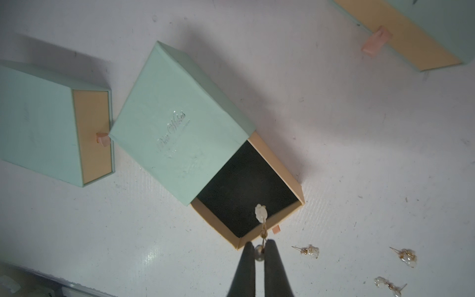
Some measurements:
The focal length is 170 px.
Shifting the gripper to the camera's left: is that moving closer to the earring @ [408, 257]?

no

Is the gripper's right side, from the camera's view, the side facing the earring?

yes

